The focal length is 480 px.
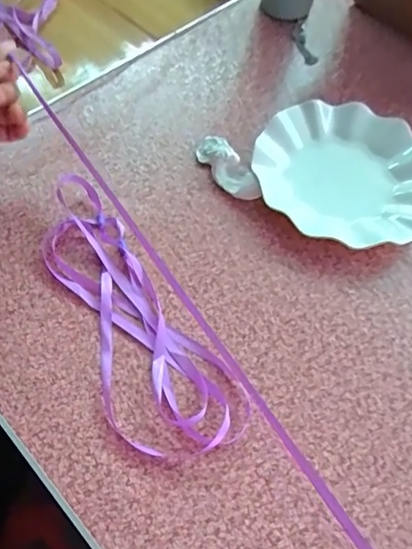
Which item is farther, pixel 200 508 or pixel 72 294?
pixel 72 294

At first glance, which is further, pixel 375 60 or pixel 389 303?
pixel 375 60

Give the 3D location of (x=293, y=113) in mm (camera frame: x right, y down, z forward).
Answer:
(87, -167, 554)

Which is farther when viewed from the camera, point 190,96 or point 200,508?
point 190,96

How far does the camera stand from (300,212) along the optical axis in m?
0.498

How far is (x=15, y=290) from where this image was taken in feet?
1.388

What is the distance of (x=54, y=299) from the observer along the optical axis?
0.425m

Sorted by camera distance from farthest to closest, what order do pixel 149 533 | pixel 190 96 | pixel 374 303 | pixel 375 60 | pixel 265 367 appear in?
pixel 375 60, pixel 190 96, pixel 374 303, pixel 265 367, pixel 149 533

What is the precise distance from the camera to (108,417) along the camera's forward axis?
37.5 centimetres

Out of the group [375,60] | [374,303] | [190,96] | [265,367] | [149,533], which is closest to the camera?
[149,533]

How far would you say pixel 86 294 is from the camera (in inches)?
16.90

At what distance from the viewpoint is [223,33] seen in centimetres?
65.5

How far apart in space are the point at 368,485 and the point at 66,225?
349 mm

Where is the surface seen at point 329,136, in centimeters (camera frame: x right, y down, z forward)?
(12.5, -14.2, 55.9)

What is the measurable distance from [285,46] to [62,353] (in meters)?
0.478

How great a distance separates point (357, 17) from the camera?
2.288 feet

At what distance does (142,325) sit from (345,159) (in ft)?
0.944

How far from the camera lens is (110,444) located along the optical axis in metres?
0.363

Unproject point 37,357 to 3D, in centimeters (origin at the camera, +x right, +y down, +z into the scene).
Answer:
(-14.8, 7.3, 39.2)

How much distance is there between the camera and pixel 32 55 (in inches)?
24.51

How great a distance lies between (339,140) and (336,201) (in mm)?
84

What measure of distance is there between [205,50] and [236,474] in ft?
1.662

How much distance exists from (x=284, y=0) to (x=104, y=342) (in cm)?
49.4
